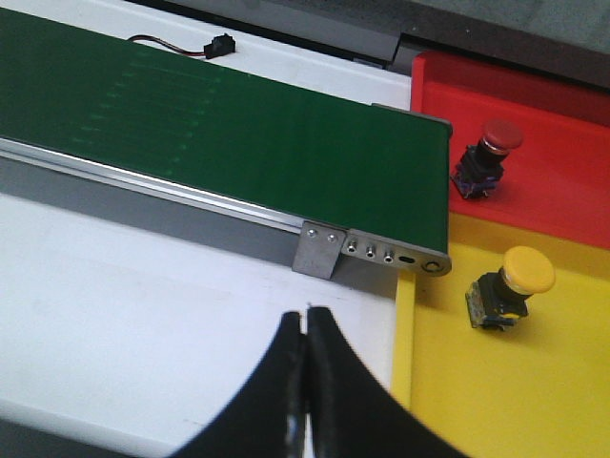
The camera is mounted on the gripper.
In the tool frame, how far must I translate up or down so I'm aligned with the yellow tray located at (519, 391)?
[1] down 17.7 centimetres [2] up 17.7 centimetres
1
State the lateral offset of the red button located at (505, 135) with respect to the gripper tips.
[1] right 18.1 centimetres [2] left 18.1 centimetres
1
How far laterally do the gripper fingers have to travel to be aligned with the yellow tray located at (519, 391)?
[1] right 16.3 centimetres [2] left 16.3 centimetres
1
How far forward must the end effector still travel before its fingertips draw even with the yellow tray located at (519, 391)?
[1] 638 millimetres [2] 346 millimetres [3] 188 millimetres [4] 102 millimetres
3
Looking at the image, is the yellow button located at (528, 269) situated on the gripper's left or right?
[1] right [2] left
1
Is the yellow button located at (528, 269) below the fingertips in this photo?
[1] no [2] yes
1
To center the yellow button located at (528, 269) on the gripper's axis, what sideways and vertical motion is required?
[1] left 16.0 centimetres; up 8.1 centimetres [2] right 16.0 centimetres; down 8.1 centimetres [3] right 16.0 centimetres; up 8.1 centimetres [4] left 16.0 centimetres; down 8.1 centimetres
2
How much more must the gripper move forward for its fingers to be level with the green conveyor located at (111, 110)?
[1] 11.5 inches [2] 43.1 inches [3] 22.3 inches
1
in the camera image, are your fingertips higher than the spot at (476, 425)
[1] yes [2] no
1
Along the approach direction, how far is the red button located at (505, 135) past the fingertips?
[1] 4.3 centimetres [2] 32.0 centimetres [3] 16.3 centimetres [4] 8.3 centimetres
2
